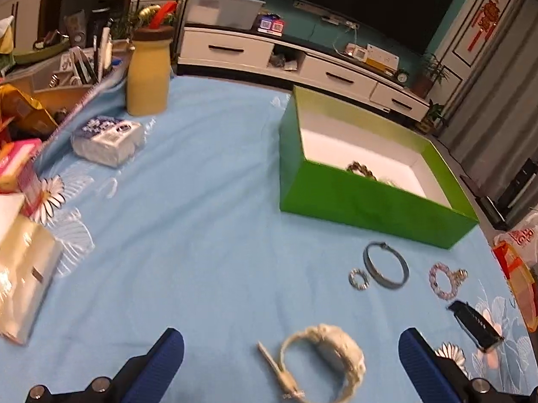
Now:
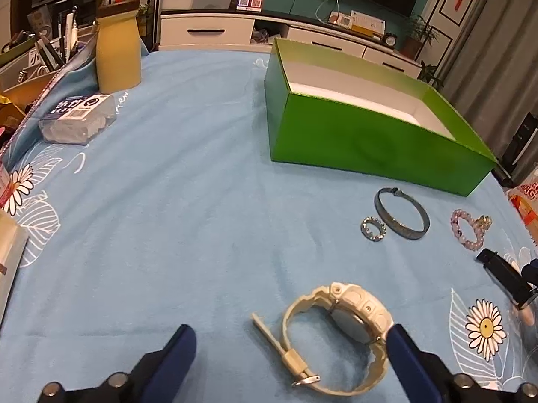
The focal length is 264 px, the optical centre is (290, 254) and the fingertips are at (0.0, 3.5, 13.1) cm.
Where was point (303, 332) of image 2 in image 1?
[295, 359]
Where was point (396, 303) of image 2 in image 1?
[370, 343]
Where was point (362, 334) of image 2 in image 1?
[340, 365]
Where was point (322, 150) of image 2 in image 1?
[325, 207]
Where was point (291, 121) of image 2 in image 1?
[301, 182]
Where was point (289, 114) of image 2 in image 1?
[301, 177]
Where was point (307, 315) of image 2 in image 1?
[299, 346]
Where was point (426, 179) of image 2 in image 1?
[414, 233]
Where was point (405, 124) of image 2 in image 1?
[399, 191]
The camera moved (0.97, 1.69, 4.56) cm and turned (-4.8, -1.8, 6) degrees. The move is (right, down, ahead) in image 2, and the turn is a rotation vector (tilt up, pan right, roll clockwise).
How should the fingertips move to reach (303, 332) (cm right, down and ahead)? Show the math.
Match in image 1: (295, 359)
Lens distortion: small
Without the rotation = (295, 359) rotated by (4.8, 1.8, -6) degrees = (313, 333)
Shift in x = 313 - 303 = 10 px
Pixels from centre = 313 - 290 = 23 px
Depth = (focal length × move right - pixels from centre × move ahead) / shift = (264 × 0.97 - 23 × 4.56) / 10 = (256.08 - 104.88) / 10 = 151.2 / 10 = 15.1 cm
Right of the camera = (x - centre x) × depth / focal length = (303 - 290) × 15.1 / 264 = 0.7 cm
Down from the camera = (y - centre y) × depth / focal length = (332 - 254) × 15.1 / 264 = 4.5 cm
From the fingertips = (right, down, depth) - fingertips = (0.7, 4.5, 15.1) - (0.0, 3.5, 13.1) = (0.7, 1.0, 2.0) cm
Is that point where the fingertips would close? no
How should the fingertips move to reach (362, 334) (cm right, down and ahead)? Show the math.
Match in image 1: (340, 365)
Lens distortion: small
Without the rotation = (340, 365) rotated by (4.8, 1.8, -6) degrees = (357, 334)
Shift in x = 357 - 362 = -5 px, too small to triangulate
Estimated depth ≈ 14.0 cm
Right of the camera ≈ 4.1 cm
Down from the camera ≈ 4.5 cm
From the fingertips = (right, down, depth) - fingertips = (4.1, 4.5, 14.0) - (0.0, 3.5, 13.1) = (4.1, 1.0, 0.9) cm
Is that point where the fingertips would close? maybe
